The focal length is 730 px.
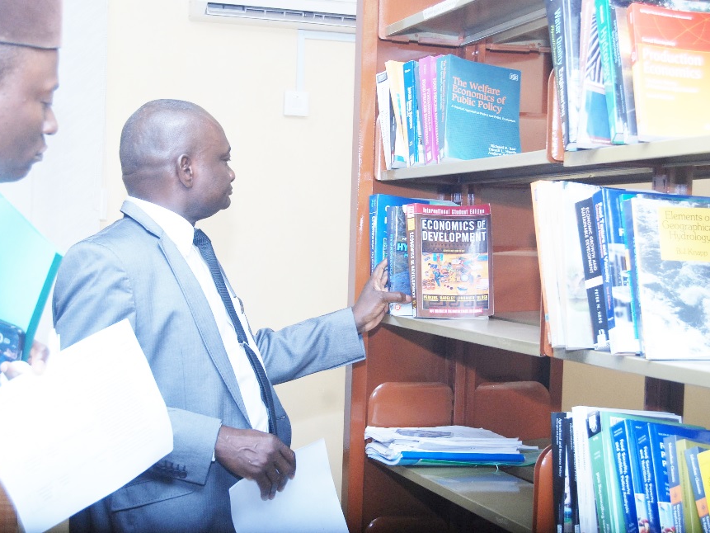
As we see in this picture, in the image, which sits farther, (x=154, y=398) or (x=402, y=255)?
(x=402, y=255)

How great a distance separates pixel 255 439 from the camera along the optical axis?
1558mm

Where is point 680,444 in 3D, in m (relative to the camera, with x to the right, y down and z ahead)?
(0.52, 0.28, 1.17)

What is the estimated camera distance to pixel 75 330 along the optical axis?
1477 millimetres

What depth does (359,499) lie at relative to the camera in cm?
198

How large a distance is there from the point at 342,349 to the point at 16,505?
3.11 ft

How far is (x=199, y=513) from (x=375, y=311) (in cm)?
65

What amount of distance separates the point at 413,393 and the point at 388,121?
0.73m

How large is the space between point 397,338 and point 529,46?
880 mm

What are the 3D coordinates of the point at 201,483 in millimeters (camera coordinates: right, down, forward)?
(-325, 460, 1541)

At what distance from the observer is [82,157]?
101 inches

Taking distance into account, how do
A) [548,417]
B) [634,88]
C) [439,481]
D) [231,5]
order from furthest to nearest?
1. [231,5]
2. [548,417]
3. [439,481]
4. [634,88]

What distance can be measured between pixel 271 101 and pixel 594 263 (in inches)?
82.1

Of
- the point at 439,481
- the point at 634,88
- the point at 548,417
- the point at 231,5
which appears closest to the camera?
the point at 634,88

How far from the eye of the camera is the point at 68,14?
2697 millimetres

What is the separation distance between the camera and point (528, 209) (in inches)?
79.7

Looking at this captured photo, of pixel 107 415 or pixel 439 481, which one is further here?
pixel 439 481

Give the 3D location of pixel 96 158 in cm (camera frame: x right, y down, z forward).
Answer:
(-93, -39, 261)

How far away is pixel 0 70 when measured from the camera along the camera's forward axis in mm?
1280

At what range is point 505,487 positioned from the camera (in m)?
1.69

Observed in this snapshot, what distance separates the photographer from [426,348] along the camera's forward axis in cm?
205

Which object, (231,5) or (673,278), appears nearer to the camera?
(673,278)

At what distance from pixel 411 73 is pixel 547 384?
3.11 ft
